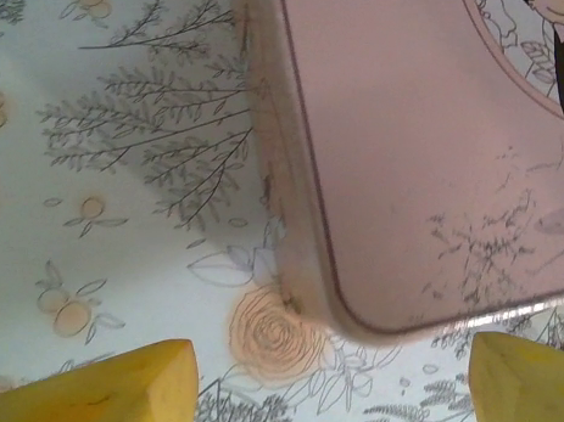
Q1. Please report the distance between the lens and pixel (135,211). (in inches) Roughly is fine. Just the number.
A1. 8

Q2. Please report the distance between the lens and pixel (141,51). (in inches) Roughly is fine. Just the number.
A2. 8

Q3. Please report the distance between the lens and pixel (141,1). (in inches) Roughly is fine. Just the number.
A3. 8

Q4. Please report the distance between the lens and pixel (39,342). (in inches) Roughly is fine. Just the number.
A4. 7

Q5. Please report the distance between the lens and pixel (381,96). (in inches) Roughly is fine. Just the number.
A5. 5

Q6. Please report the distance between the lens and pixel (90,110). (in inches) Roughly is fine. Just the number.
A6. 8

